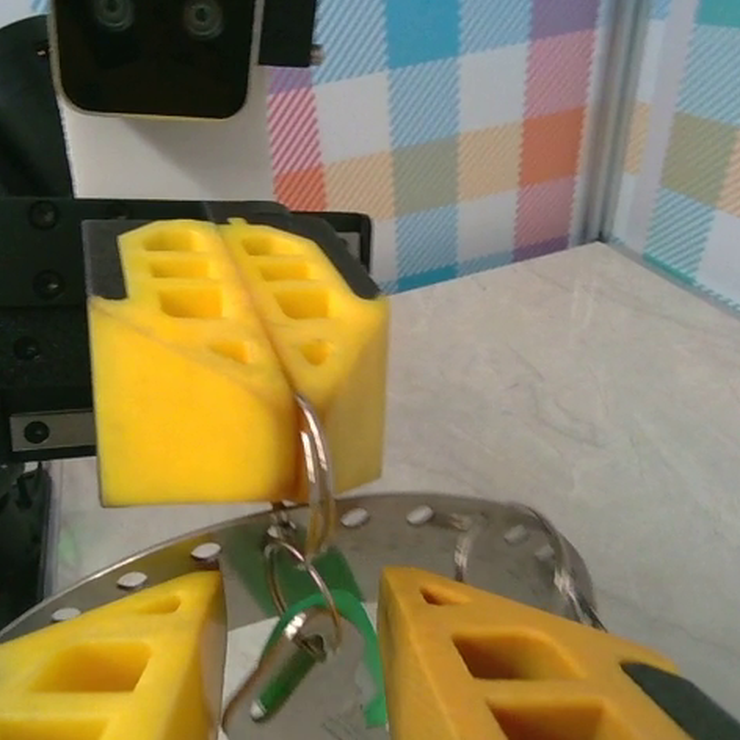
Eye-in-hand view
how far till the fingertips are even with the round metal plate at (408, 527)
1.5 centimeters
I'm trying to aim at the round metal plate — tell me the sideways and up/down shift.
Right by 1.8 centimeters, up by 0.2 centimeters
